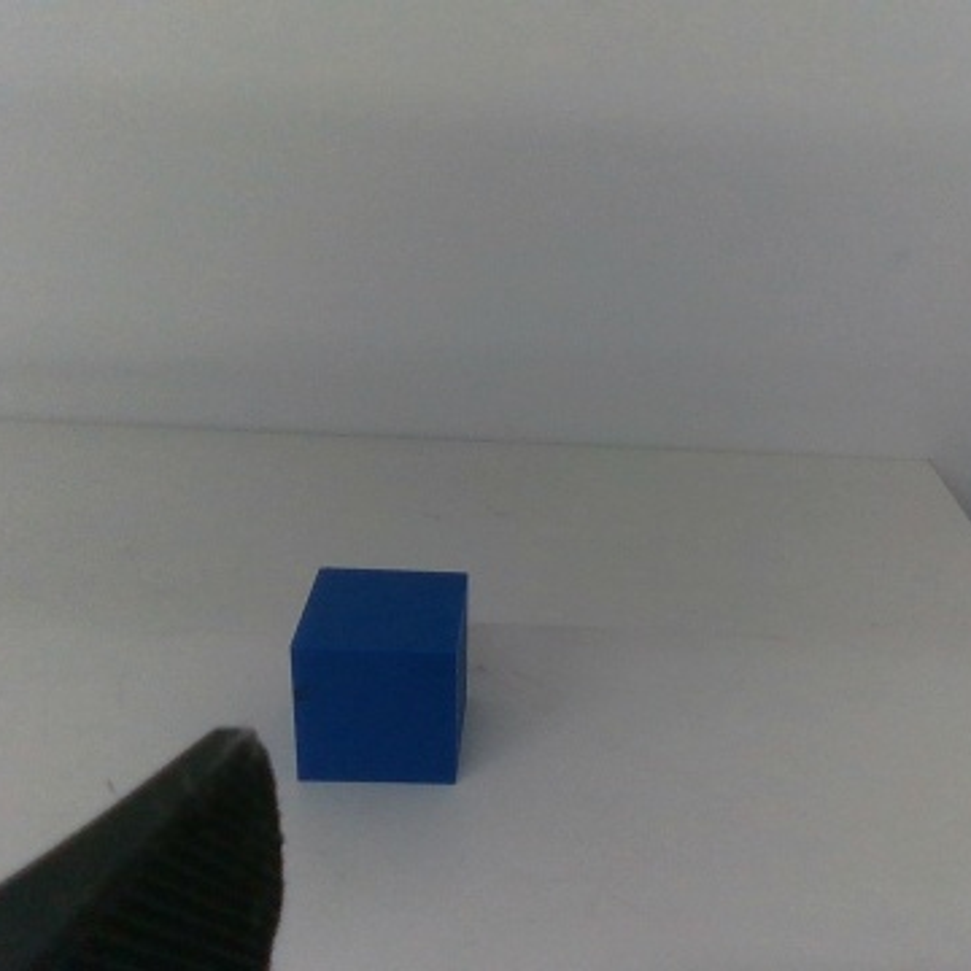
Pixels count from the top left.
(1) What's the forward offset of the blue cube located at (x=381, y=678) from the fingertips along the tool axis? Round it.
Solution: Around 9 inches to go.
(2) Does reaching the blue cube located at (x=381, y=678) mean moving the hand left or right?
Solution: Left, I think.
